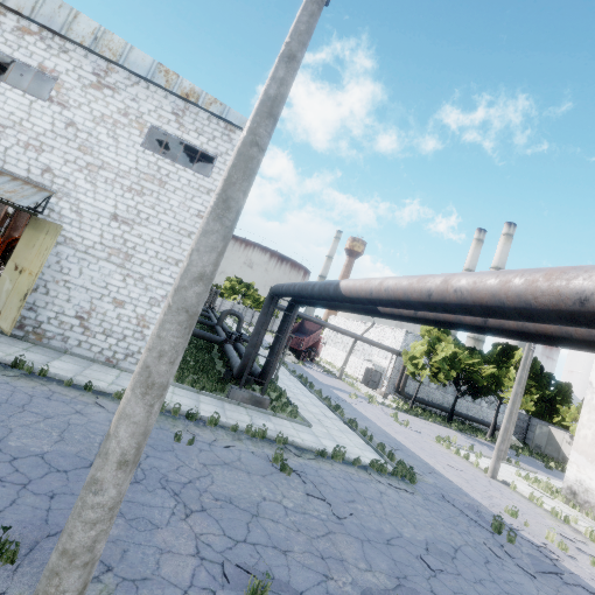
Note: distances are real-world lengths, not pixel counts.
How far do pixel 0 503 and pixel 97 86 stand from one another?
14.8 metres

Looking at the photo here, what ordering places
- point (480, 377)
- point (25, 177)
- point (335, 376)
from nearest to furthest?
point (25, 177) < point (480, 377) < point (335, 376)

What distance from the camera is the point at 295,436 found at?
14.6 metres

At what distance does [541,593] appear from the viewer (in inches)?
363

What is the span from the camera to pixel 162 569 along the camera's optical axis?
226 inches

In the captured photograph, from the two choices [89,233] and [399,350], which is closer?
[89,233]

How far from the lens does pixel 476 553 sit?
1011 cm

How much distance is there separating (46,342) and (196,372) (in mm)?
6291

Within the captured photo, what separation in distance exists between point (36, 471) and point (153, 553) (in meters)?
2.66

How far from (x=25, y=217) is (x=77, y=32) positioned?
30.0m

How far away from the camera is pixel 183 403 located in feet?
44.8

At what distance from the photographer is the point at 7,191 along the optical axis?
13.1 meters

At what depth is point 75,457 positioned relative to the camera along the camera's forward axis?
7.78 meters

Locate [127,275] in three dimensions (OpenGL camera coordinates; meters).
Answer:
(-6.69, 0.91, -15.20)

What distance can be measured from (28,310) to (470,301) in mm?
15617

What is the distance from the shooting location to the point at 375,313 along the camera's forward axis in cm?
904

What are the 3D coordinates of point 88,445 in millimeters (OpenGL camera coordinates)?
(-4438, -3117, -8442)

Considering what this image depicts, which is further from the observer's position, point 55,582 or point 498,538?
point 498,538

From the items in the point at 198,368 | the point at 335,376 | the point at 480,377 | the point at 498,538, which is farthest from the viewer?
the point at 335,376

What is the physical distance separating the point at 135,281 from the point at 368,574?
12.6 meters

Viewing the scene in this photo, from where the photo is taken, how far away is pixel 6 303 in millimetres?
13202

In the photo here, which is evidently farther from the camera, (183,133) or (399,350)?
(399,350)

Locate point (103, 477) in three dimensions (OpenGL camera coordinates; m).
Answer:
(-1.93, -1.79, -3.98)
